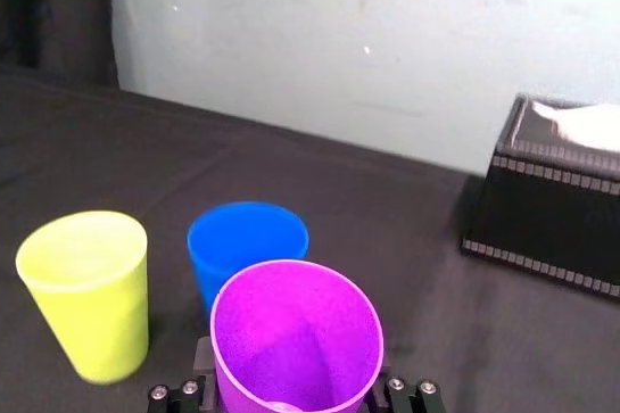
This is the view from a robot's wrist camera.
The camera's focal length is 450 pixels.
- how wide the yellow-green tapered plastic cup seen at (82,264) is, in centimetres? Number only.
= 5.4
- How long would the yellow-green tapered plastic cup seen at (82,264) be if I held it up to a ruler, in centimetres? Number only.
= 9.4
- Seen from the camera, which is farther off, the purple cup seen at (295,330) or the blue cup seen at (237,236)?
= blue cup
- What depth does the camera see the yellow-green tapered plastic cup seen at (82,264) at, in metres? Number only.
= 0.256
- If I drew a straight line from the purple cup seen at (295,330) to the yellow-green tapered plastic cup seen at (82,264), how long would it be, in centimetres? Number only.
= 13.9
